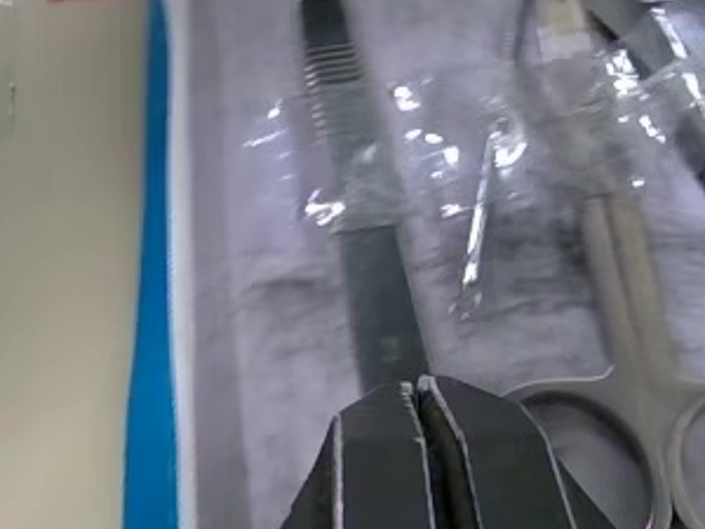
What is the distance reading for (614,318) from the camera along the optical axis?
0.355 feet

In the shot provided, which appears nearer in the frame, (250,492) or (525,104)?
(250,492)

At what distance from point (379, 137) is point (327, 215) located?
0.015m

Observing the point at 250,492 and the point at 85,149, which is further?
the point at 85,149

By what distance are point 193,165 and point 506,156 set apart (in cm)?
4.8

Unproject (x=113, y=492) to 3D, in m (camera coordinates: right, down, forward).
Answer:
(-0.029, 0.027, 0.108)

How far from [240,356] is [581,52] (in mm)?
69

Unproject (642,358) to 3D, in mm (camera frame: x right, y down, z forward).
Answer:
(32, 11, 104)

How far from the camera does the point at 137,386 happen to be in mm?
117

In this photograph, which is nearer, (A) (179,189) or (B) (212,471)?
(B) (212,471)

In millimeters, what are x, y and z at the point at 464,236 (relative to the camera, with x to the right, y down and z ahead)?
(14, -3, 116)

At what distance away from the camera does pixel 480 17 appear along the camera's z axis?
14.8 centimetres

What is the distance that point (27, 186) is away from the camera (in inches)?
5.83

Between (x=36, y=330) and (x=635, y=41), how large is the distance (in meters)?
0.097

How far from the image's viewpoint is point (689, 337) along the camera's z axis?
0.107m

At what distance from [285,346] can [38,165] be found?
6.3cm

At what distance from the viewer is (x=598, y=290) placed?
0.111 metres

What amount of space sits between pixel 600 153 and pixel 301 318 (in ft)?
0.151

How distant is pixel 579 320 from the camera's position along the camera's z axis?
0.108 metres

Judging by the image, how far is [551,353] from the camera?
10.5 cm

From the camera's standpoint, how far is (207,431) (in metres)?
0.110
